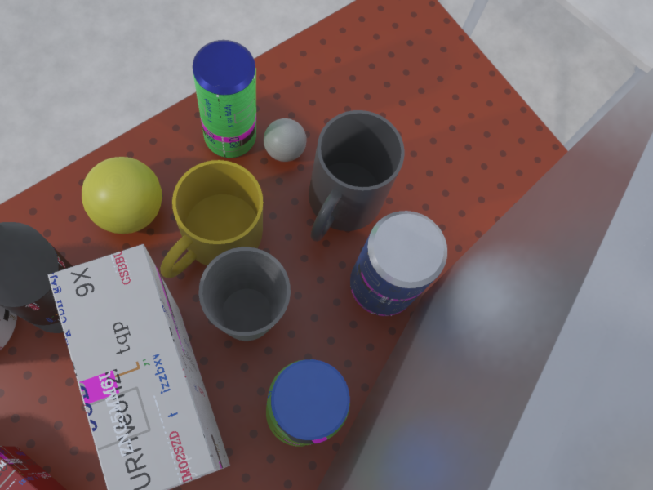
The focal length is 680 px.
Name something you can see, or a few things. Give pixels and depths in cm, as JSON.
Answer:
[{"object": "box", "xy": [136, 373], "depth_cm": 41.6}, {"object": "jar", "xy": [307, 403], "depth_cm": 47.7}, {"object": "ball", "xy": [122, 195], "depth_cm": 59.4}, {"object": "can", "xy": [226, 96], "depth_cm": 56.8}]

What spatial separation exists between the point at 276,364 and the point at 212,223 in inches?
5.94

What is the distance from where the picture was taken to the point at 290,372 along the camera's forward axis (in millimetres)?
482

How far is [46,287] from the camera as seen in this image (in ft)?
1.67

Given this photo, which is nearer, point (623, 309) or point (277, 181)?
point (623, 309)

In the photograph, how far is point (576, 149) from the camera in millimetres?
332

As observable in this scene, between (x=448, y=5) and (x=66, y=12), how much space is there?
1.03m

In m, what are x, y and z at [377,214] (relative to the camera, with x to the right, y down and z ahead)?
(0.051, -0.031, 0.674)

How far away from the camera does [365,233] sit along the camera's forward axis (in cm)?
67.8

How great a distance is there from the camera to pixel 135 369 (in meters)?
0.42

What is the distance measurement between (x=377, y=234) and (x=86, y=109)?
134.8 cm

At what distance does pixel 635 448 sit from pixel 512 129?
0.58 metres

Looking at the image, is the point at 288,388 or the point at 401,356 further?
the point at 401,356

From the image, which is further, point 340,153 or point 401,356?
point 340,153

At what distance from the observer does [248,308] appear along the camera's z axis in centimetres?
64.0

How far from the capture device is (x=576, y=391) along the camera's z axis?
197mm

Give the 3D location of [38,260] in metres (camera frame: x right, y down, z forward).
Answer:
(-0.208, 0.011, 0.489)

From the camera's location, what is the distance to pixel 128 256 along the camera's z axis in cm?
43.7
